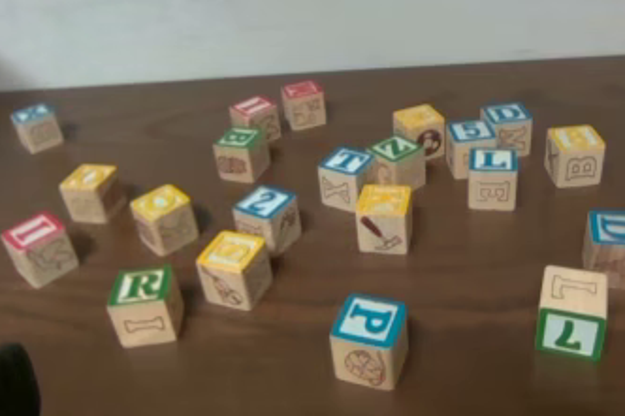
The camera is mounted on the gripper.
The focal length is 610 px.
- Would a small rightward step of the gripper, as seen by the wrist camera, shrink its side-to-side gap to the yellow-faced cube at (x=234, y=260)?
- no
- Suppose the right side of the image were blacked out. Would the green-faced cube at (x=145, y=307) be hidden?
- no
